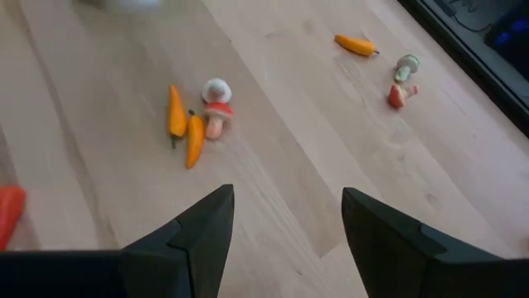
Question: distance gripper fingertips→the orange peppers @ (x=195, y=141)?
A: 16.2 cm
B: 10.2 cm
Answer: A: 16.2 cm

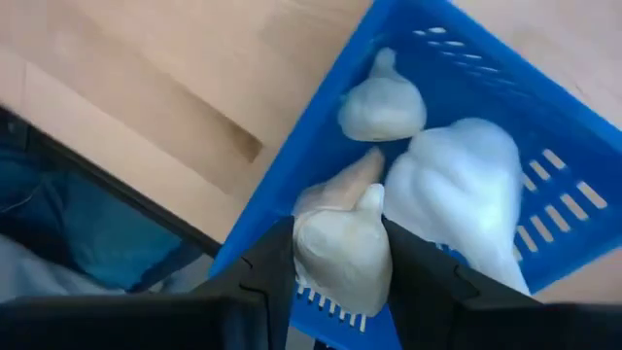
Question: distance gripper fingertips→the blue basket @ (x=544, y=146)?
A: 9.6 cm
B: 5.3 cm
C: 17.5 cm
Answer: A: 9.6 cm

